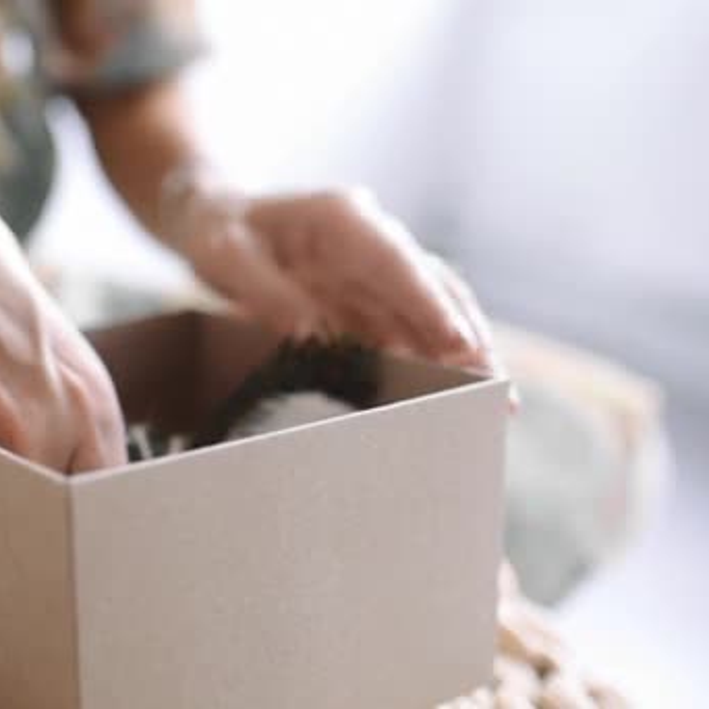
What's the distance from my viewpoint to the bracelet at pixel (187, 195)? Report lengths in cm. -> About 78.8 cm
